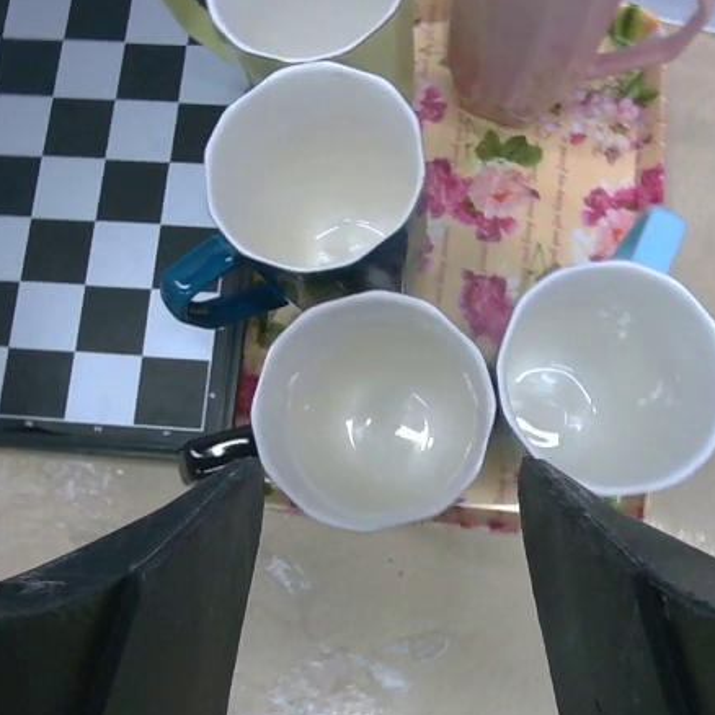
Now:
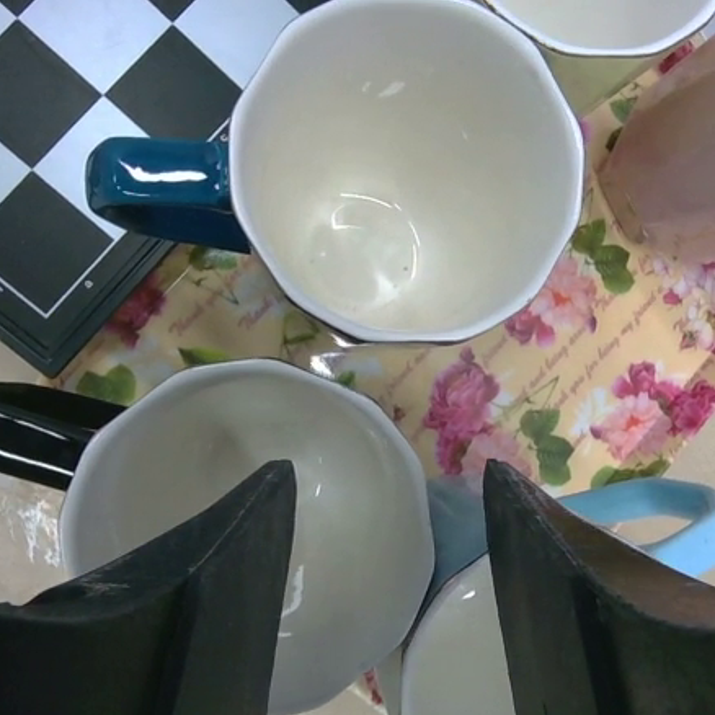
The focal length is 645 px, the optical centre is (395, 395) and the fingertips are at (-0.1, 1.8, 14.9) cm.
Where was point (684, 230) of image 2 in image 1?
[527, 89]
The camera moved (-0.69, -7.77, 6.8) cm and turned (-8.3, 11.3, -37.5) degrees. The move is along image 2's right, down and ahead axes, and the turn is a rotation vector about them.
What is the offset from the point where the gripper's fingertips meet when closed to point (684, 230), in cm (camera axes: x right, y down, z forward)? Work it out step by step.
Match in image 1: (527, 89)
Lens distortion: small
With the camera's turn undone = (527, 89) rotated by (8.3, -11.3, 37.5) degrees = (602, 102)
Disparity in y = 102 - 230 = -128 px
Pixels from centre = 102 - 395 = -293 px
Depth = (focal length * move down - pixels from centre * move ahead) / disparity = (645 * (-7.77) - (-293) * 6.8) / (-128) = (-5011.65 - (-1992.4)) / (-128) = -3019.25 / (-128) = 23.6 cm
Right of the camera = (x - centre x) * depth / focal length = (684 - 395) * 23.6 / 645 = 10.6 cm
Down from the camera = (y - centre y) * depth / focal length = (230 - 395) * 23.6 / 645 = -6.0 cm
Offset = (right, down, depth) - fingertips = (10.6, -6.0, 23.6) - (-0.1, 1.8, 14.9) = (10.7, -7.8, 8.7) cm
Is that point where the fingertips would close? no
